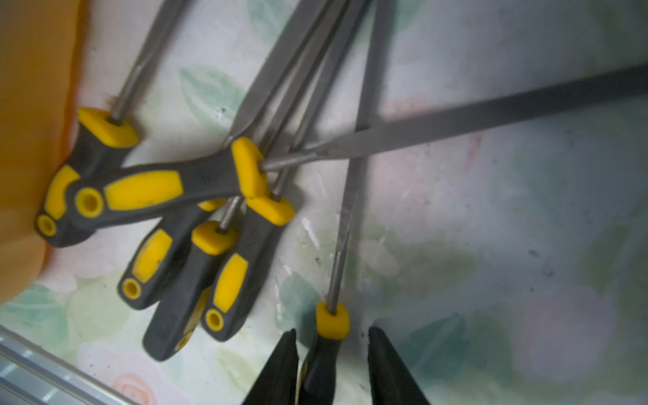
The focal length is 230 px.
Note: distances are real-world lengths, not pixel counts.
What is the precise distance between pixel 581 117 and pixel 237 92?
0.357 ft

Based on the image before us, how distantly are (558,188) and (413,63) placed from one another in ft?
0.194

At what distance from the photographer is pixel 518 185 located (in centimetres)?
7.4

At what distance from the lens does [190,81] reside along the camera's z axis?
8.3 centimetres

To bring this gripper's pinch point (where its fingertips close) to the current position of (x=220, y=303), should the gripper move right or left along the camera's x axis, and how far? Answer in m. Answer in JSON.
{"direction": "left", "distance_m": 0.040}

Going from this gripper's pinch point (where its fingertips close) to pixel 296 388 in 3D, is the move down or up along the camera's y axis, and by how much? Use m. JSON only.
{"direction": "down", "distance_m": 0.019}

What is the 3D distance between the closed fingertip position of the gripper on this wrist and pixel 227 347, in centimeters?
5.2

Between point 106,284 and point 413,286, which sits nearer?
point 413,286

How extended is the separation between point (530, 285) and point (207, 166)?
0.385 feet

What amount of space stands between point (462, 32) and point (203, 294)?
0.395 feet

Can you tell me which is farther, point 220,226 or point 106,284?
point 106,284

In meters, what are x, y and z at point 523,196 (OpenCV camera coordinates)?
(0.065, -0.004, 0.074)

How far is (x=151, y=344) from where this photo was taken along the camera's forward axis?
0.091m

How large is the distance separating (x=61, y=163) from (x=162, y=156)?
44 mm

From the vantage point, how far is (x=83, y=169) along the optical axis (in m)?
0.085

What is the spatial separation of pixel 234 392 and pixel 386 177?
0.125 meters

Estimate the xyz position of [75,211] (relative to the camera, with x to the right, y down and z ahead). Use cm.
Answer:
(-8.3, 0.1, 7.5)

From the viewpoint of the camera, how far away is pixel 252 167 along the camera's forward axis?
0.073 metres

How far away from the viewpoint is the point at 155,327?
3.53 inches

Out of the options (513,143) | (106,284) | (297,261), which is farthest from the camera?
(106,284)

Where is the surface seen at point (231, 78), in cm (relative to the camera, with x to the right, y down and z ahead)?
(-3.3, -4.2, 8.0)

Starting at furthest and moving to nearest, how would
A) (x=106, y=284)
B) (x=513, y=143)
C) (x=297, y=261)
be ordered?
(x=106, y=284) → (x=297, y=261) → (x=513, y=143)

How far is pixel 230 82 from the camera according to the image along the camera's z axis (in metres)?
0.081

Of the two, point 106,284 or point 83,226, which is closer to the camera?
point 83,226

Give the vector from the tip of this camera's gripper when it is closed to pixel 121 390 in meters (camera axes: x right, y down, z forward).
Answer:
(-0.118, 0.048, 0.036)

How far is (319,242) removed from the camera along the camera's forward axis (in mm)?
89

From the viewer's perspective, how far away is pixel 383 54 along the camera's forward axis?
0.071 m
